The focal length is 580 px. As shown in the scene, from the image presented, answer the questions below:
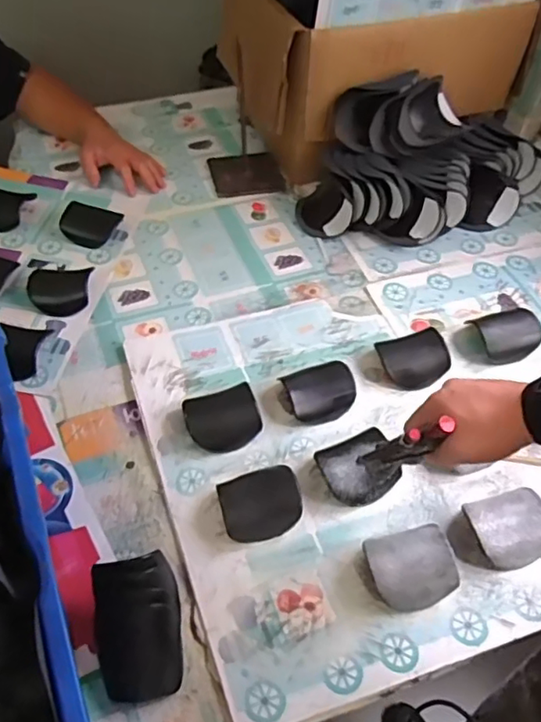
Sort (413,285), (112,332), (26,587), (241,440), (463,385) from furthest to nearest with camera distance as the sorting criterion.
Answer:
1. (413,285)
2. (112,332)
3. (241,440)
4. (463,385)
5. (26,587)

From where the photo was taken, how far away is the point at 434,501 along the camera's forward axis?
2.297 ft

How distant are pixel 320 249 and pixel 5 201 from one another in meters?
0.541

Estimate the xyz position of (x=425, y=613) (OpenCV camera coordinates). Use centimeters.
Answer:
(16.8, 27.4, 61.2)

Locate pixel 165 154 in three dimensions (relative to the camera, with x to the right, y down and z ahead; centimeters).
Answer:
(-20.5, -39.3, 115.9)

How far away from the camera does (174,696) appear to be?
1.781 ft

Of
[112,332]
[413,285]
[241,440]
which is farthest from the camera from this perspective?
[413,285]

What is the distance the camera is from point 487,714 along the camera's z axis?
533mm

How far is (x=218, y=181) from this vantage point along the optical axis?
1.098 m

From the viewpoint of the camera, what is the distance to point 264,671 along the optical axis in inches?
22.08

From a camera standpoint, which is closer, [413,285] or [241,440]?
[241,440]

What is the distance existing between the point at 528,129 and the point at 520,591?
2.943ft

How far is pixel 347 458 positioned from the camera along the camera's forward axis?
0.684 meters

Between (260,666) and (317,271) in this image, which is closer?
(260,666)

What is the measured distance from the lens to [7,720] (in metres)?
0.400

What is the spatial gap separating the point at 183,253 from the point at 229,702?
2.240 feet

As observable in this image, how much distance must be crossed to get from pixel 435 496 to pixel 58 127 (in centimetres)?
98.2

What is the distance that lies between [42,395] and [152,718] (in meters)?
0.435

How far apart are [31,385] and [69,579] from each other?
0.288m

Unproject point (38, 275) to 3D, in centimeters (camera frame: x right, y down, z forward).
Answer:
(-35.8, -12.9, 89.7)

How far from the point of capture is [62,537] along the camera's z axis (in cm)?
64.4

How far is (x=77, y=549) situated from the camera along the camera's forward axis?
2.091ft

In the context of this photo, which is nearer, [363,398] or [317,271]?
[363,398]
